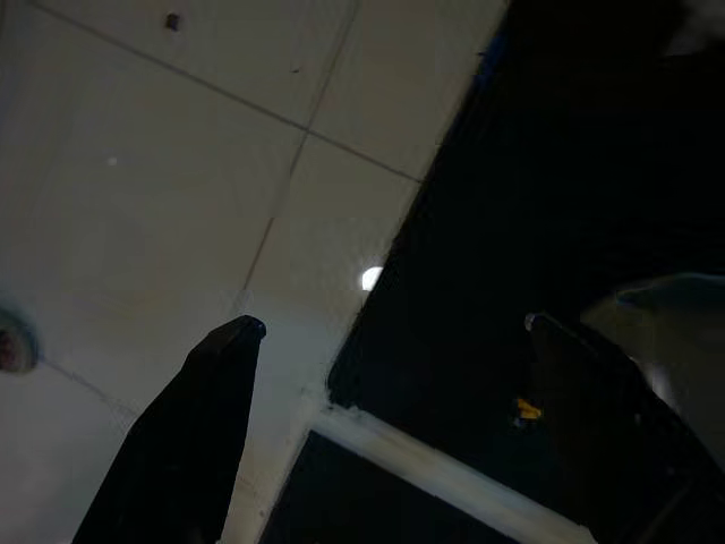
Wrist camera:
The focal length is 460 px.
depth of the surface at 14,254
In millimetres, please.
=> ~889 mm.
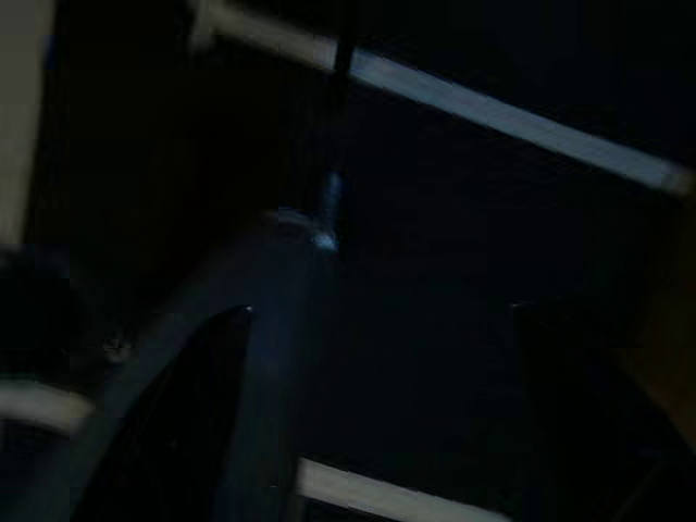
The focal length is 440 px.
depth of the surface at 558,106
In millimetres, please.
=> ~448 mm.
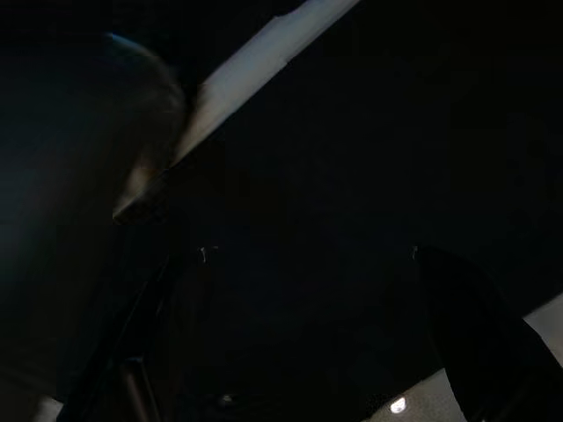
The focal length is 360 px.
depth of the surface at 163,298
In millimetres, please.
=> ~82 mm.
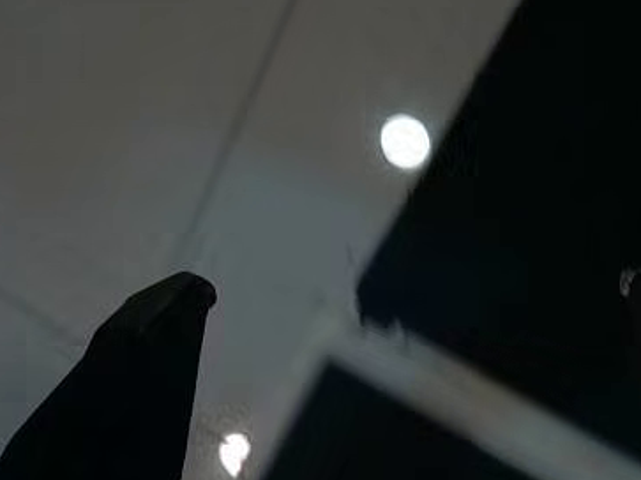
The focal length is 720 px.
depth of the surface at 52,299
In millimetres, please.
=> ~871 mm.
